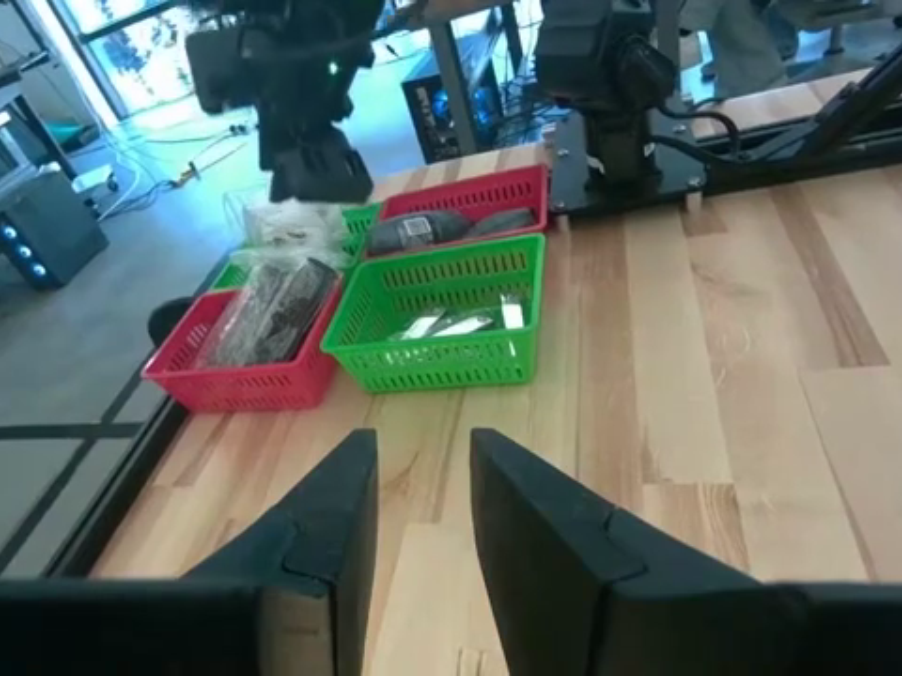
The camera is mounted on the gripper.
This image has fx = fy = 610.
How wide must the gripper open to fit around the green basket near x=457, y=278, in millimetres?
about 155 millimetres
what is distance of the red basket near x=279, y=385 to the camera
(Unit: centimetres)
about 46.0 centimetres
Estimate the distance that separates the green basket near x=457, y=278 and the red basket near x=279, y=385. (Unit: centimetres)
about 16.4 centimetres
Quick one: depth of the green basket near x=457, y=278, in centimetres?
about 48.8 centimetres
